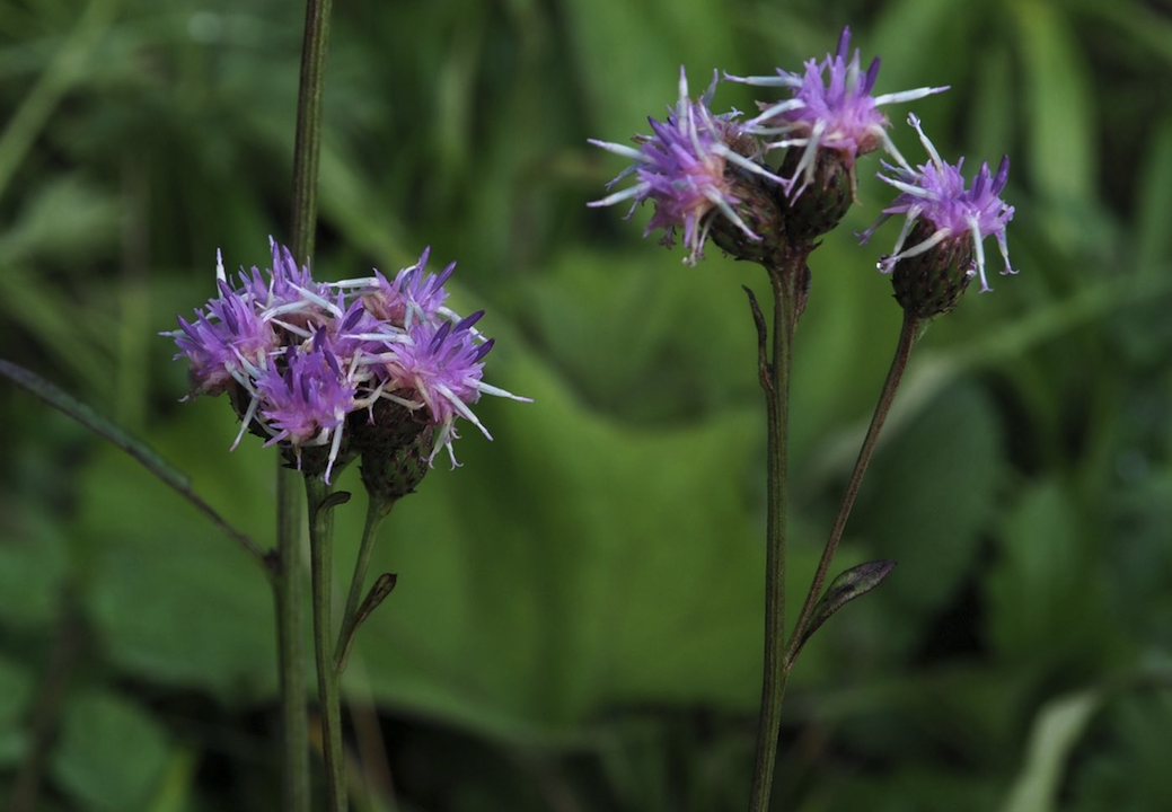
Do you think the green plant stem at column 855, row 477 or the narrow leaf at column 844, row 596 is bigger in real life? green plant stem
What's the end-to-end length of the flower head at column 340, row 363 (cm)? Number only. 3.2
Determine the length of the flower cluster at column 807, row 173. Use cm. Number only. 3.8
